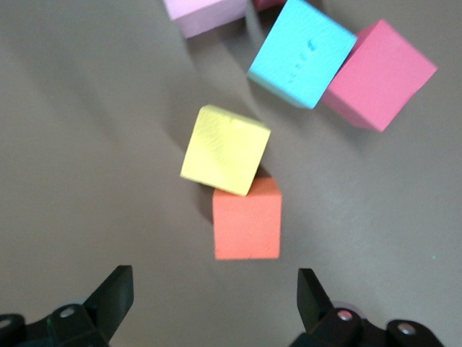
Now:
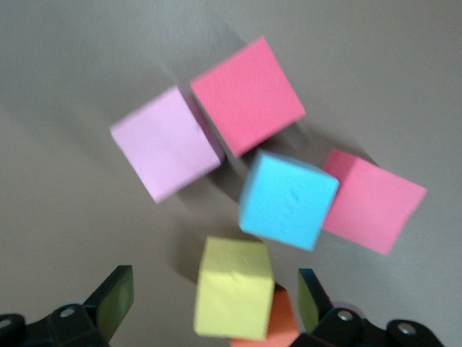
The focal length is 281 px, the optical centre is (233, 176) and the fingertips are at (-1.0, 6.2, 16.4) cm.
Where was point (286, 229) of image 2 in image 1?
[295, 81]
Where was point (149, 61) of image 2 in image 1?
out of view
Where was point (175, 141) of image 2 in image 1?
out of view
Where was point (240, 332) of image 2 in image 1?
[226, 184]
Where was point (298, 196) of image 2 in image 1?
[315, 47]
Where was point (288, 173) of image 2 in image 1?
[311, 21]
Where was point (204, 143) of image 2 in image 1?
out of view
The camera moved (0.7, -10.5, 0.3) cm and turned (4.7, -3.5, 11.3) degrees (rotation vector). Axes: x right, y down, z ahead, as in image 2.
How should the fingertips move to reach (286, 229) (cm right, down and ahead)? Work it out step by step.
In image 1: (295, 81)
Lens distortion: small
With the camera's turn undone = (295, 81) rotated by (-4.7, 3.5, -11.3) degrees = (294, 93)
Disparity in y = 93 − 229 = -136 px
Pixels from centre = 93 − 176 = -83 px
Depth = (focal length × move down − pixels from centre × move ahead) ÷ disparity = (281 × (-10.5) − (-83) × 0.3) ÷ (-136) = (-2950.5 − (-24.9)) ÷ (-136) = -2925.6 ÷ (-136) = 21.5 cm
Right of the camera = (x − centre x) × depth ÷ focal length = (286 − 233) × 21.5 ÷ 281 = 4.1 cm
Down from the camera = (y − centre y) × depth ÷ focal length = (229 − 176) × 21.5 ÷ 281 = 4.1 cm
Offset = (right, down, depth) − fingertips = (4.1, 4.1, 21.5) − (-1.0, 6.2, 16.4) = (5.1, -2.1, 5.1) cm
Would the fingertips close on that exact spot? no
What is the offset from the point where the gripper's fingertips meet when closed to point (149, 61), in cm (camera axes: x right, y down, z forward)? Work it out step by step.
In image 1: out of view, so can't triangulate
Estimated depth ≈ 24.7 cm
Right of the camera = (x − centre x) × depth ÷ focal length = (149 − 233) × 24.7 ÷ 281 = -7.4 cm
Down from the camera = (y − centre y) × depth ÷ focal length = (61 − 176) × 24.7 ÷ 281 = -10.1 cm
Offset = (right, down, depth) − fingertips = (-7.4, -10.1, 24.7) − (-1.0, 6.2, 16.4) = (-6.4, -16.3, 8.3) cm
Would the fingertips close on that exact spot? no
